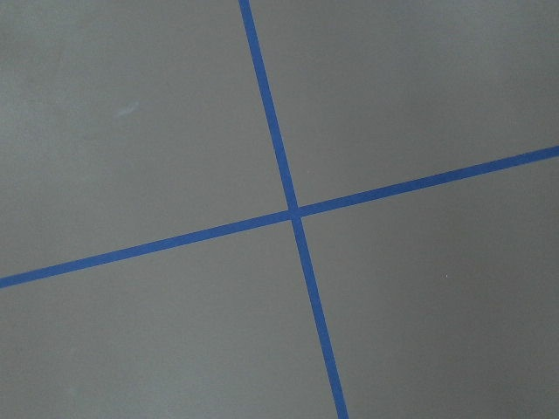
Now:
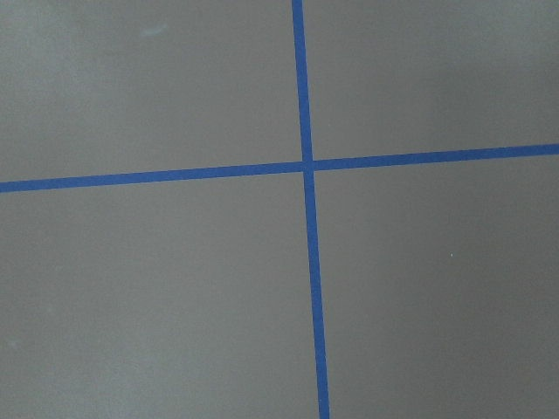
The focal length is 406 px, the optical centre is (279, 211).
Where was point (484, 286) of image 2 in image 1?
[483, 301]
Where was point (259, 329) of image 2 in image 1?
[275, 378]
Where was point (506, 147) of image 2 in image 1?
[480, 165]
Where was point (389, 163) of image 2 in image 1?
[371, 198]
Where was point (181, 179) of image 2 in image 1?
[176, 246]
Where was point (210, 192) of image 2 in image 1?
[206, 253]
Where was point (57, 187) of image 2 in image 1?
[59, 272]
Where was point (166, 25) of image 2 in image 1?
[138, 103]
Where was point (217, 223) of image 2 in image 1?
[217, 282]
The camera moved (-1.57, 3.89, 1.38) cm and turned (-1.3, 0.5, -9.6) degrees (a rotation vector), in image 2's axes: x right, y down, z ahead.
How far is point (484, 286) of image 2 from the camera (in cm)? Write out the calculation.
Same point in image 1: (483, 301)
Lens distortion: small
Without the rotation = (483, 301) rotated by (1.3, -0.5, 9.6) degrees = (461, 323)
Disparity in y = 323 - 286 = 37 px
Pixels from centre = 323 - 211 = 112 px
Depth = (focal length · move down - pixels from centre · move ahead) / disparity = (406 · 3.89 - 112 · 1.38) / 37 = (1579.34 - 154.56) / 37 = 1424.78 / 37 = 38.5 cm
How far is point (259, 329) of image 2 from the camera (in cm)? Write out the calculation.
Same point in image 1: (275, 378)
Lens distortion: small
Without the rotation = (275, 378) rotated by (1.3, -0.5, 9.6) degrees = (245, 364)
Disparity in y = 364 - 329 = 35 px
Pixels from centre = 364 - 211 = 153 px
Depth = (focal length · move down - pixels from centre · move ahead) / disparity = (406 · 3.89 - 153 · 1.38) / 35 = (1579.34 - 211.14) / 35 = 1368.2 / 35 = 39.1 cm
